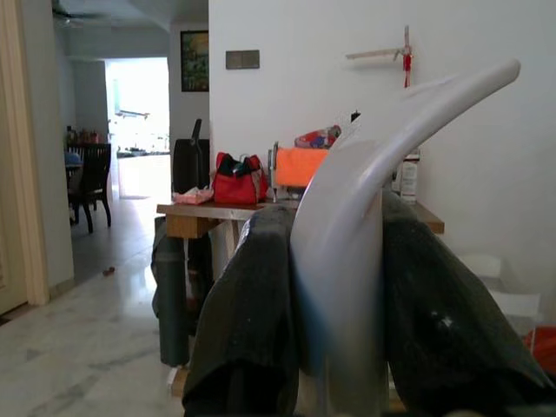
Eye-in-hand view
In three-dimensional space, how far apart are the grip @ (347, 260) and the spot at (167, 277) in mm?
~1214 mm

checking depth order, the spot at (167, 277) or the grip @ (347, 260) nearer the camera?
It looks like the grip @ (347, 260) is nearer.

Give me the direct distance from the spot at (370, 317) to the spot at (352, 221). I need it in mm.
Looks like 20 mm.

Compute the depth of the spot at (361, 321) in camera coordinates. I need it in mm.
It's 68 mm away.

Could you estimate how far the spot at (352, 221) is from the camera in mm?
63 mm, roughly.

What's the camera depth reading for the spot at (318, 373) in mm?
Maybe 71 mm.

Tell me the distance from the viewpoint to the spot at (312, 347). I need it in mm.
About 69 mm.

